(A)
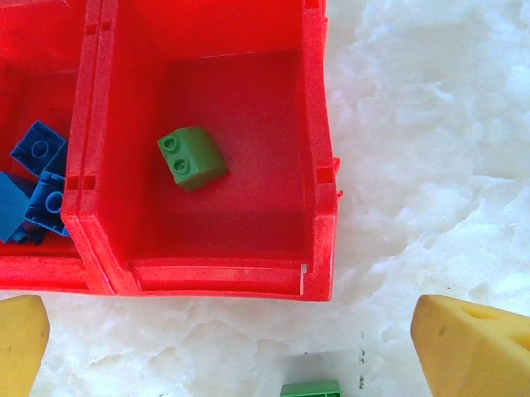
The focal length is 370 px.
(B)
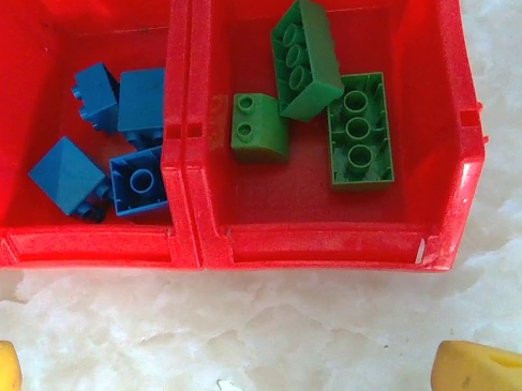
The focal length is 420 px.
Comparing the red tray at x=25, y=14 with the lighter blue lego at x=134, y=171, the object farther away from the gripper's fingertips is the red tray.
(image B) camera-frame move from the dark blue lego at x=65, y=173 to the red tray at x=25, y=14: 2.9 centimeters to the left, 9.6 centimeters up and 0.9 centimeters forward
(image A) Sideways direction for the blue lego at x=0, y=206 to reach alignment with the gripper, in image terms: right.
